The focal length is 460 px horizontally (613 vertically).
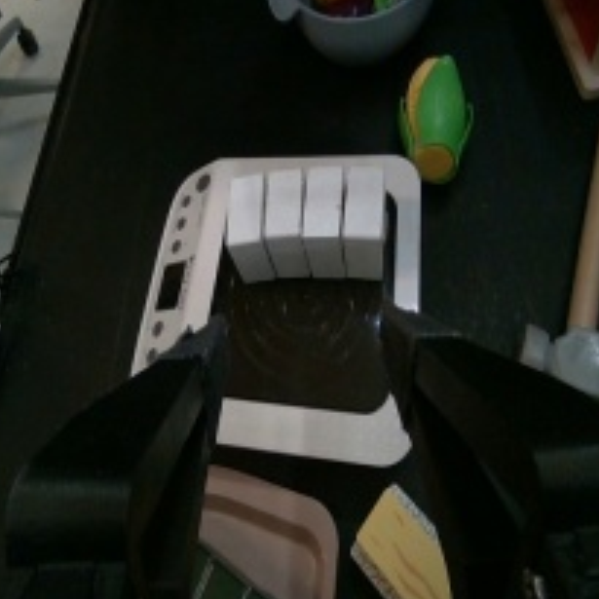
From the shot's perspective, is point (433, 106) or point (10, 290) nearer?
point (433, 106)

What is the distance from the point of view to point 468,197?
32.3 centimetres

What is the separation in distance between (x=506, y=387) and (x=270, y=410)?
7.17 inches

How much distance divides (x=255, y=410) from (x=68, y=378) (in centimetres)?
16.0

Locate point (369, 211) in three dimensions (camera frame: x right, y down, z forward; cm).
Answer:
(3.8, -3.6, 25.1)

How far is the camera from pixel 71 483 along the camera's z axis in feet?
0.233

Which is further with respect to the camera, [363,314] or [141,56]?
[141,56]

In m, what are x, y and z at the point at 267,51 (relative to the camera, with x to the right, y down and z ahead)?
(-0.030, -0.172, 0.417)

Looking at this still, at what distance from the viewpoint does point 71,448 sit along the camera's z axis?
3.05 inches

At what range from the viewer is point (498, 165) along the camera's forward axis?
0.328 m

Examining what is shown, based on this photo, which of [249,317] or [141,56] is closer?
[249,317]

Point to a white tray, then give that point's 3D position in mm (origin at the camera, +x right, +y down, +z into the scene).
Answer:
(305, 433), at (3, 55, 253)

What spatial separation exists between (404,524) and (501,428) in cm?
16.1

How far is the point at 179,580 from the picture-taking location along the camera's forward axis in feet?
0.330

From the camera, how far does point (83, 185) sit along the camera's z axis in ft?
1.328

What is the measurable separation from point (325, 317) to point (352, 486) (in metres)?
0.075

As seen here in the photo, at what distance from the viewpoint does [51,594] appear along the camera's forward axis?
67 millimetres

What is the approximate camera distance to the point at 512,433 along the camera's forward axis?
7.9 cm
